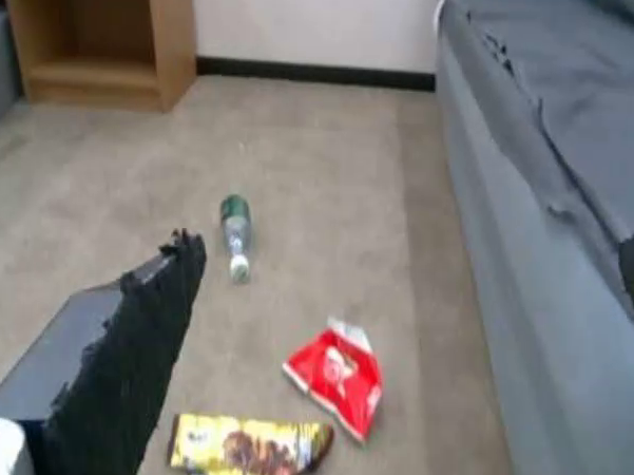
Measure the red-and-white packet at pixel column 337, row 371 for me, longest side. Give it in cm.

It comes to about 13.2 centimetres.

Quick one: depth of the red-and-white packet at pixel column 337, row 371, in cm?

Roughly 72.9 centimetres from the viewpoint.

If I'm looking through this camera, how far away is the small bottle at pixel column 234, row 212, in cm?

Roughly 97.6 centimetres.

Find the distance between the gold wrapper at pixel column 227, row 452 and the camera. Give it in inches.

The gold wrapper at pixel column 227, row 452 sits about 25.6 inches away.

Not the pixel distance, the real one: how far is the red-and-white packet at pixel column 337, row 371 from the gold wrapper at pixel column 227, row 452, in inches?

I'd say 6.6 inches.

